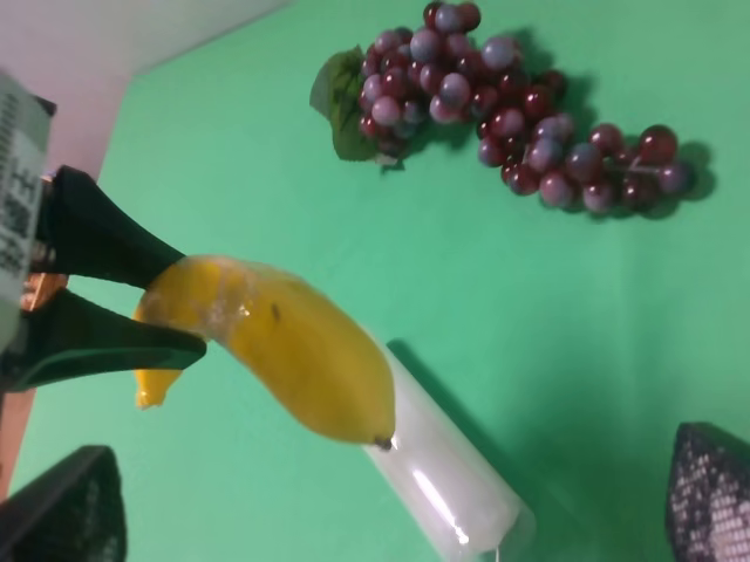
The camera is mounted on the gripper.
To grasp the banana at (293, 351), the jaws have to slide left.
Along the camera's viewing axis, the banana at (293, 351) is 210 millimetres out.
